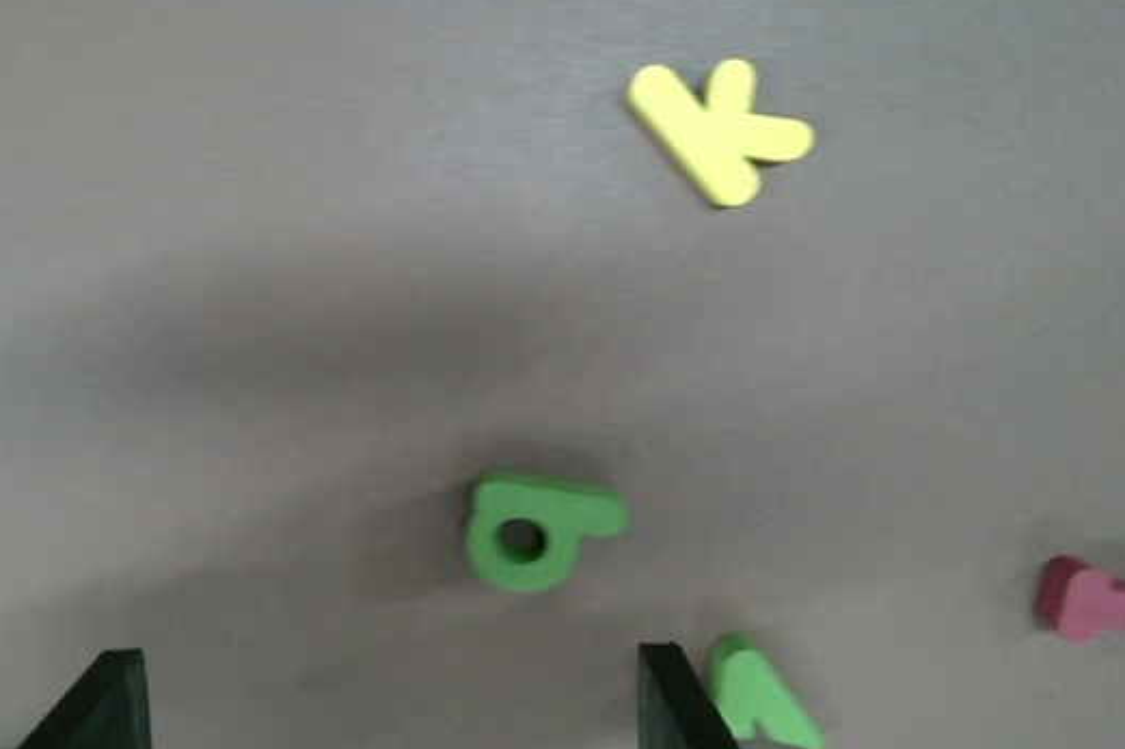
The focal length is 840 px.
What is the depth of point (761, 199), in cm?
17.2
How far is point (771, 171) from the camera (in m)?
0.17
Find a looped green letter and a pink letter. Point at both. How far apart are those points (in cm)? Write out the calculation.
Looped green letter: at (536, 532), depth ≈ 18.5 cm
Pink letter: at (1087, 596), depth ≈ 17.6 cm
Offset across the image ≈ 11.7 cm
Depth offset = 18.5 - 17.6 = 0.9 cm
Straight-line distance = √(offset across the image² + depth offset²) = √(11.7² + 0.9²) = 11.7 cm
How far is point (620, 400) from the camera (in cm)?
18.0
